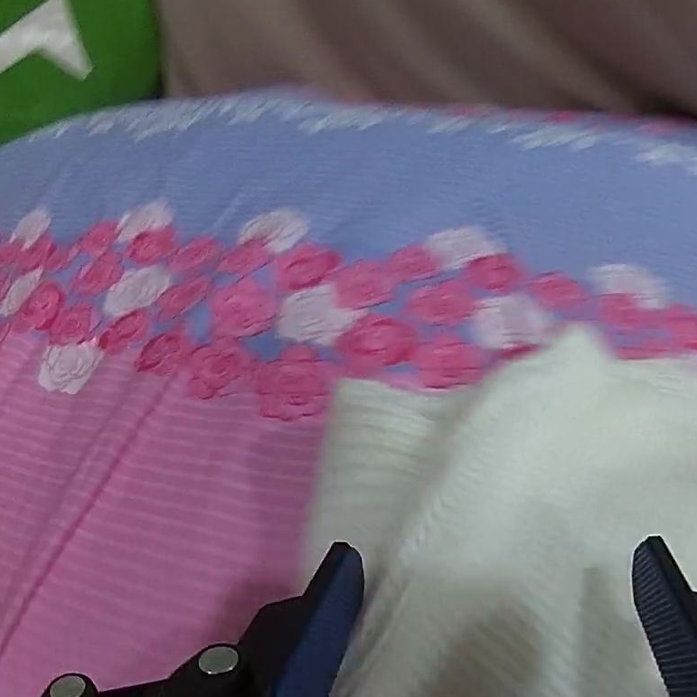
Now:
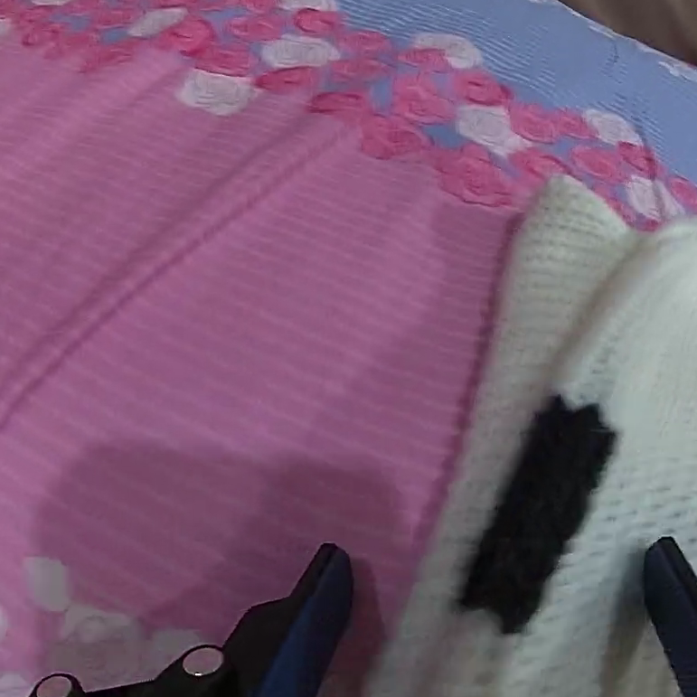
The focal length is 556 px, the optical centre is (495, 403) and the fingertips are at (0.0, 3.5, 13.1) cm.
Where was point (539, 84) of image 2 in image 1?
[373, 229]
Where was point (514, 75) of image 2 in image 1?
[347, 229]
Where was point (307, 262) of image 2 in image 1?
[149, 541]
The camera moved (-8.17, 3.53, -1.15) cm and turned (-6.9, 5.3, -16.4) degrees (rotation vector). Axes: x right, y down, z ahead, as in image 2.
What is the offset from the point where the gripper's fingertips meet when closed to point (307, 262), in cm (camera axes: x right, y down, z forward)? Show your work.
Match in image 1: (149, 541)
Lens distortion: too large to triangulate
Depth by eye: about 16.2 cm
Right of the camera: about -5.9 cm
Down from the camera: about -4.4 cm
From the fingertips = (right, down, depth) - fingertips = (-5.9, -4.4, 16.2) - (0.0, 3.5, 13.1) = (-5.9, -7.9, 3.1) cm
If I closed now, would that point be between the fingertips? no
